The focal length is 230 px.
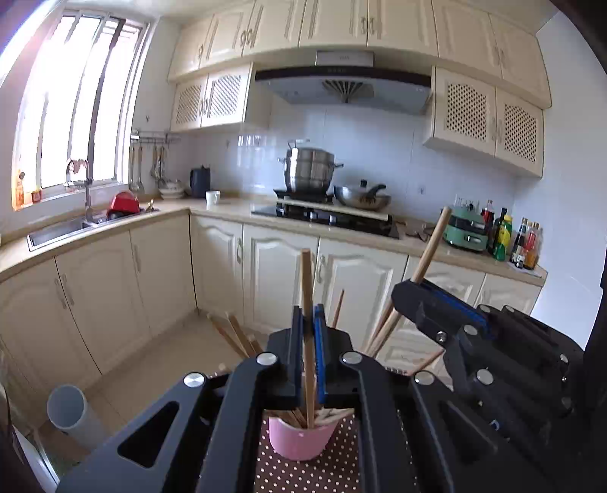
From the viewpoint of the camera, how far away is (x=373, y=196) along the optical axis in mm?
1048

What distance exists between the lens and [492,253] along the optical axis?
974 millimetres

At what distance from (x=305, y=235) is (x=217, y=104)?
114.8 cm

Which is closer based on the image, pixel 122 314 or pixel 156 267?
pixel 122 314

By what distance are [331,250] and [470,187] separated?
1064 millimetres

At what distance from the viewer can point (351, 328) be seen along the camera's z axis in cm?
115.2

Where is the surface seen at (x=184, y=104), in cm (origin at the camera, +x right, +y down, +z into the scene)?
(-94.6, -117.4, 137.3)

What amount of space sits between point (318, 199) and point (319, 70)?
0.688 m

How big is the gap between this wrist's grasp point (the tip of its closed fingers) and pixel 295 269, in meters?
1.019

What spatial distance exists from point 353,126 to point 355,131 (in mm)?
35

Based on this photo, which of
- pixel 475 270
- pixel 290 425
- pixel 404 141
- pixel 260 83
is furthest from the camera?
pixel 404 141

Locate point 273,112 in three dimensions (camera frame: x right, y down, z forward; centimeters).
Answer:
(-23.7, -105.6, 150.1)

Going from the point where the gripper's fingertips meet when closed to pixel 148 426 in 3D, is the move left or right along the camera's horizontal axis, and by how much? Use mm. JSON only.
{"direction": "left", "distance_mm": 44}

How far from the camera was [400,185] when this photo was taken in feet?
4.508

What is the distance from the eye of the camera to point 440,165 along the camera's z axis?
124.5 cm

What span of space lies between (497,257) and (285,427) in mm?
1267

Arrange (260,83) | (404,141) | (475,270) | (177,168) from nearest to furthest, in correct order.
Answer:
(475,270)
(260,83)
(404,141)
(177,168)

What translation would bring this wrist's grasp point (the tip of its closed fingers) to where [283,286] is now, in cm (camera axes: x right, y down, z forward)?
(-11.2, 13.2, 107.5)

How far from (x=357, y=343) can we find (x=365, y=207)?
27.78 inches

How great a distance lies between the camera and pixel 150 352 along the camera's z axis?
3.487ft

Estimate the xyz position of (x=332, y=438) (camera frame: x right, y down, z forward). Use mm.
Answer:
(39, 262, 255)

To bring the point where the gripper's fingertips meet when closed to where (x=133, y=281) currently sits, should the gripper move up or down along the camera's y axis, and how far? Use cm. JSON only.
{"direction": "down", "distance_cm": 10.2}

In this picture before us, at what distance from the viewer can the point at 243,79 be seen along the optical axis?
1172 mm

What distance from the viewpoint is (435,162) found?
1.249 meters

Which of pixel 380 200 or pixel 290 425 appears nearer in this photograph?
pixel 290 425

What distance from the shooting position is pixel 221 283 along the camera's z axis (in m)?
1.355

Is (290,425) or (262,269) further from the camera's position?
(262,269)
